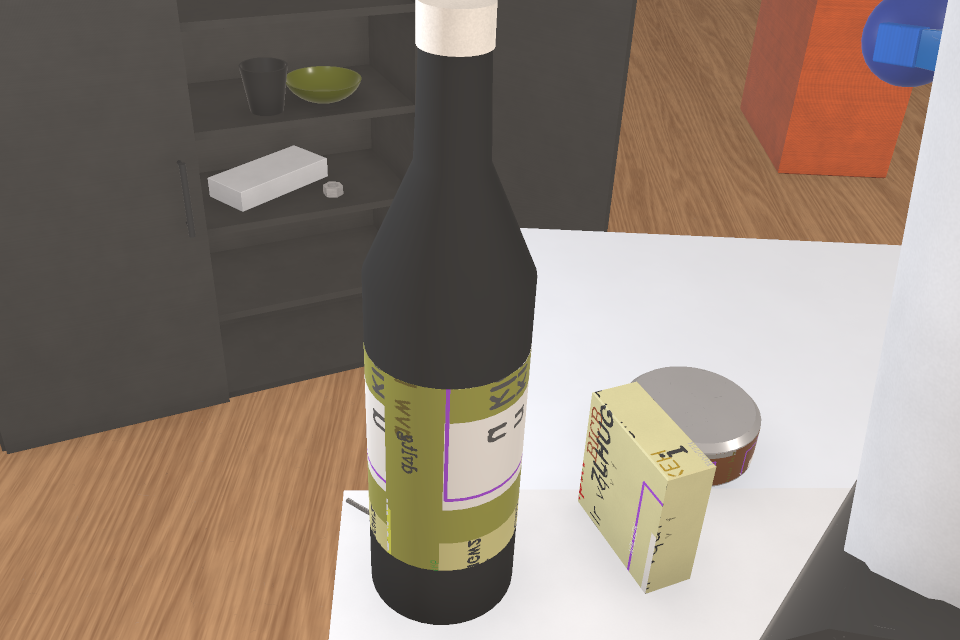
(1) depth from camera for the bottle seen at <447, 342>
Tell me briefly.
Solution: It's roughly 0.382m from the lens.
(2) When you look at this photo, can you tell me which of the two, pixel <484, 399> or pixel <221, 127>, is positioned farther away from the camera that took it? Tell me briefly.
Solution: Looks like pixel <221, 127>.
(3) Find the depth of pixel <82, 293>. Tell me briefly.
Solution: Around 1.545m.
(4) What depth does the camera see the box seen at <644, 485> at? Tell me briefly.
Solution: The box seen at <644, 485> sits about 0.476m away.
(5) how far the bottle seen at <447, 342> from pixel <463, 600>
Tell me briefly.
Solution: About 0.158m apart.
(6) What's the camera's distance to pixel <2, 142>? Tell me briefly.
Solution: Somewhere near 1.373m.
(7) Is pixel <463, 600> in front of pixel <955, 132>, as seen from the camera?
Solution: no
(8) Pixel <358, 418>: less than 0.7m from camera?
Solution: no
